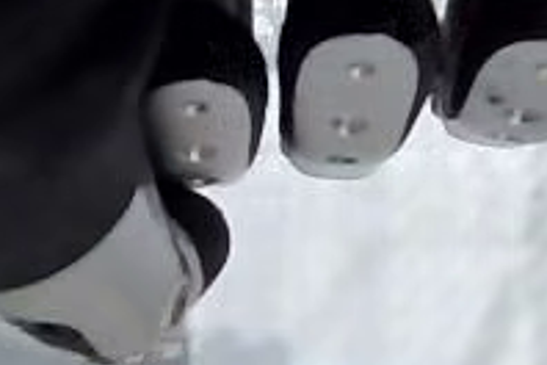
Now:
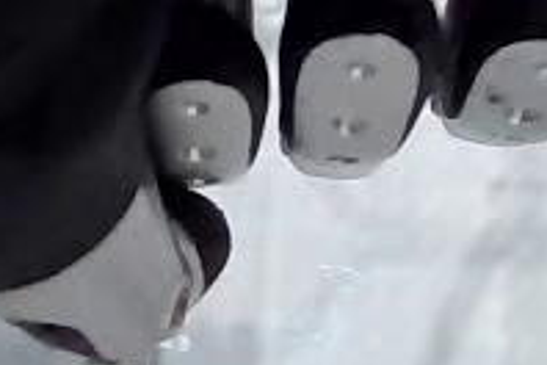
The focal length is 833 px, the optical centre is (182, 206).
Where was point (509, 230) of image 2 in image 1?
[502, 296]
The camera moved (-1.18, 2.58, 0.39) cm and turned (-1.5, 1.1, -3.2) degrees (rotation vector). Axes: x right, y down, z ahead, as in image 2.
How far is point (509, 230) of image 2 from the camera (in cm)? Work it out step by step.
Match in image 1: (502, 296)
Lens distortion: small
Corrected for the turn = (502, 296) rotated by (1.5, -1.1, 3.2) degrees = (478, 291)
Shift in y = 291 - 230 = 61 px
Pixels from centre = 291 - 206 = 85 px
Depth = (focal length · move down - pixels from centre · move ahead) / shift = (833 · 2.58 - 85 · 0.39) / 61 = (2149.14 - 33.15) / 61 = 2115.99 / 61 = 34.7 cm
